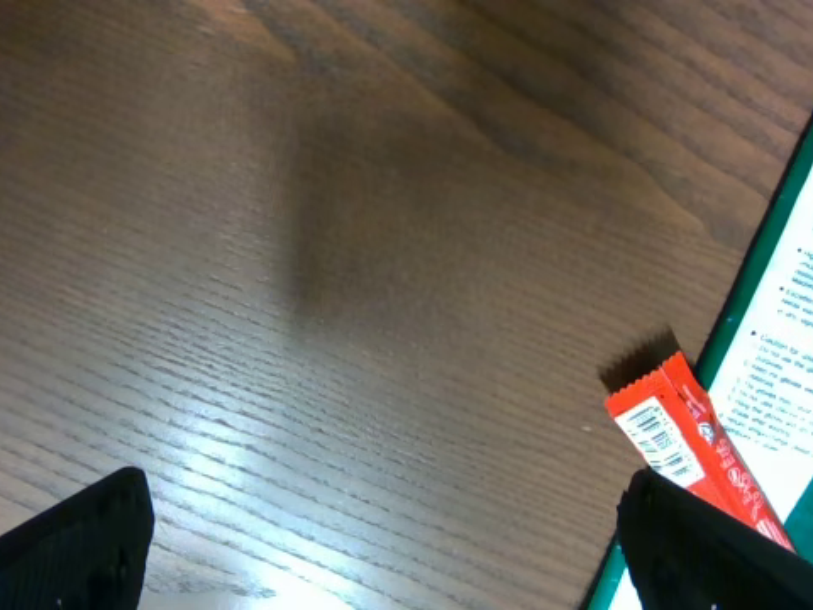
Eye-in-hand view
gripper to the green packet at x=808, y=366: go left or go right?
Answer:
right
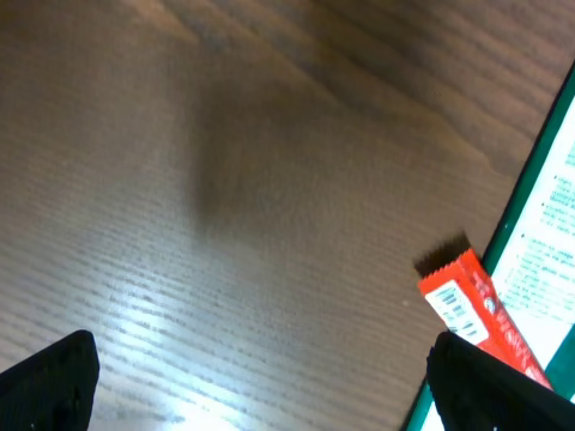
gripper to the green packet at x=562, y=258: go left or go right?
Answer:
right
